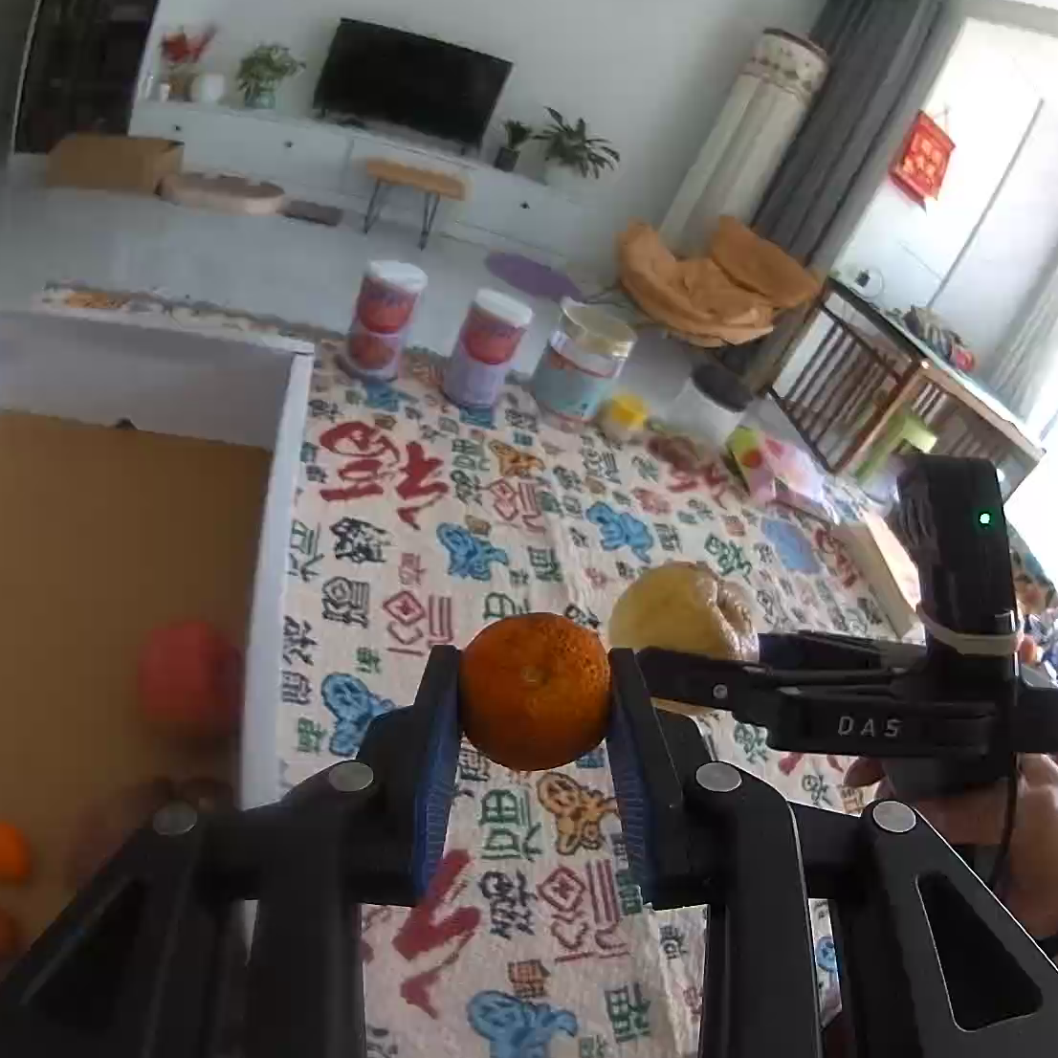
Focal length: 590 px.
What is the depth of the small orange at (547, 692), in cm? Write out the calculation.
Actual span ≈ 2.8 cm
Edges: (460, 692), (609, 692)
Span in the image = 609 − 460 = 149 px
Depth = focal length × actual span ÷ span in the image = 590 × 2.8 ÷ 149 = 11.1 cm
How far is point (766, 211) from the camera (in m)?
2.453
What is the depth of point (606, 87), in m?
2.312
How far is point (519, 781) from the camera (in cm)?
34.3
